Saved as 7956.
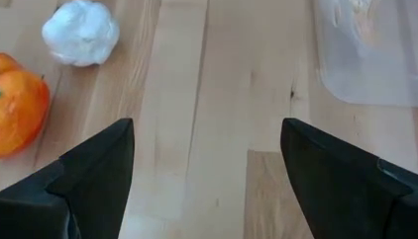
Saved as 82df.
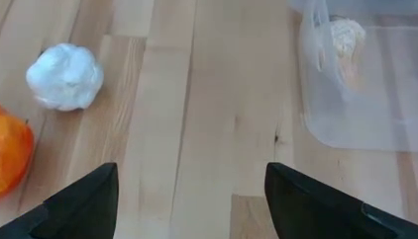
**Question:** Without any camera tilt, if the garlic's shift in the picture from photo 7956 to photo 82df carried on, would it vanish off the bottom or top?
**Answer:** bottom

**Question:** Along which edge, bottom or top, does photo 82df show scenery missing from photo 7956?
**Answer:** top

